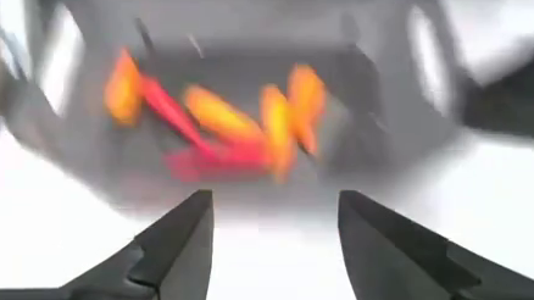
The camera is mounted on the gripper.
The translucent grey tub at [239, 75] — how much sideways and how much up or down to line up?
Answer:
left 12 mm and up 2 mm
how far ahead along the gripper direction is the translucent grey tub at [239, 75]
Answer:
approximately 165 mm
